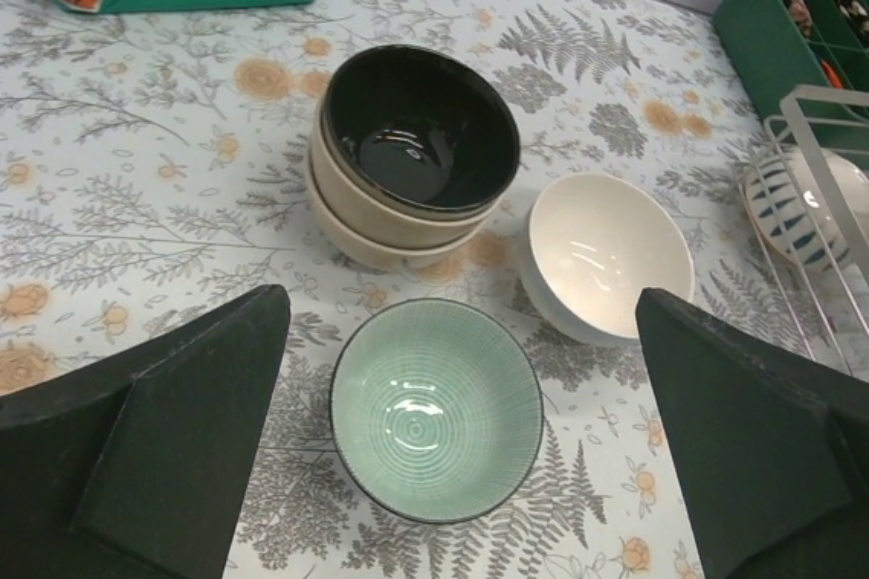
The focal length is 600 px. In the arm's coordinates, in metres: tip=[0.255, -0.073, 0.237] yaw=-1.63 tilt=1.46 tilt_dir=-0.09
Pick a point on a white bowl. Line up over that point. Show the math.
White bowl: pixel (610, 254)
Where the gripper would land: (341, 446)
Gap right in the image ≈ 0.174 m
Gap up in the image ≈ 0.152 m
Image right, in the arm's axes = (cos(yaw), sin(yaw)) = (cos(-1.63), sin(-1.63)) = (-0.059, -0.998)
Image up, in the arm's axes = (-sin(yaw), cos(yaw)) = (0.998, -0.059)
Move = gap right × image right + gap up × image up = 0.174 × (-0.059, -0.998) + 0.152 × (0.998, -0.059) = (0.141, -0.183) m
Goal = tip + move = (0.255, -0.073) + (0.141, -0.183) = (0.396, -0.256) m
Length of the move = √(0.141² + (-0.183)²) = 0.231 m
Already lined up (within 0.02 m)? 0.231 ≥ 0.02, so no
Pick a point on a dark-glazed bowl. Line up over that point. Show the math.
Dark-glazed bowl: pixel (420, 144)
Where the gripper would land: (341, 446)
Gap right in the image ≈ 0.023 m
Gap up in the image ≈ 0.179 m
Image right, in the arm's axes = (cos(yaw), sin(yaw)) = (cos(-1.63), sin(-1.63)) = (-0.059, -0.998)
Image up, in the arm's axes = (-sin(yaw), cos(yaw)) = (0.998, -0.059)
Move = gap right × image right + gap up × image up = 0.023 × (-0.059, -0.998) + 0.179 × (0.998, -0.059) = (0.177, -0.034) m
Goal = tip + move = (0.255, -0.073) + (0.177, -0.034) = (0.432, -0.107) m
Length of the move = √(0.177² + (-0.034)²) = 0.180 m
Already lined up (within 0.02 m)? 0.180 ≥ 0.02, so no
